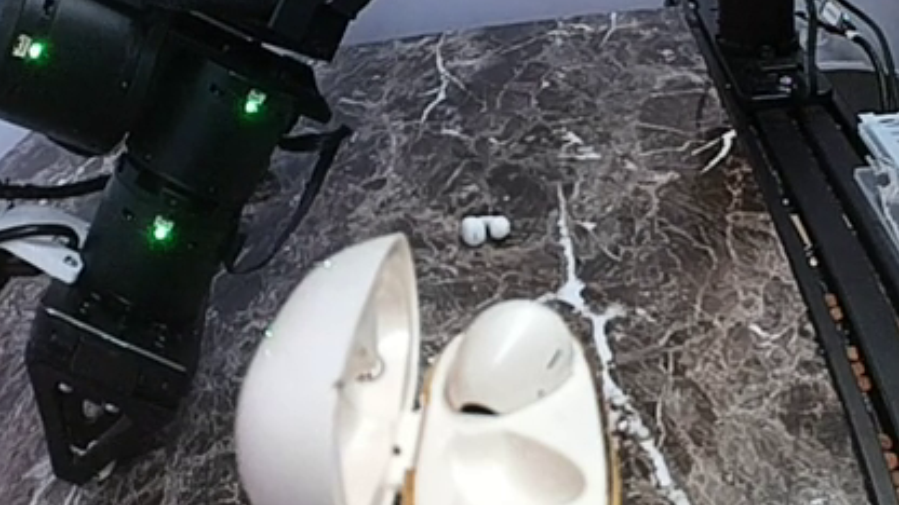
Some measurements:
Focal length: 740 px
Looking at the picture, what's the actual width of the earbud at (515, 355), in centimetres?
1.7 centimetres
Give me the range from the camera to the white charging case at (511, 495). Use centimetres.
7.4 centimetres
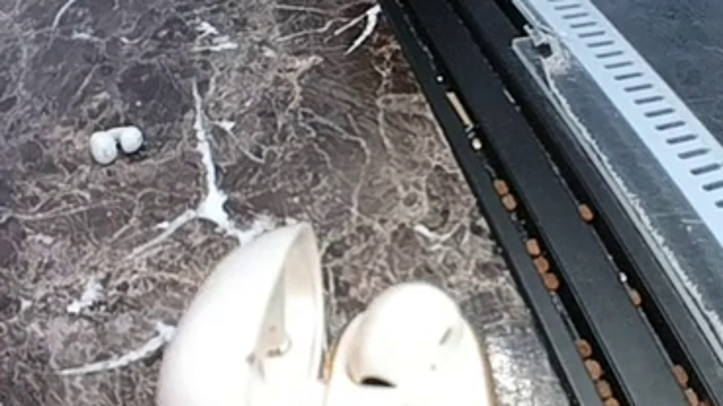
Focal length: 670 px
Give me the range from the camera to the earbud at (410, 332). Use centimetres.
8.8 centimetres
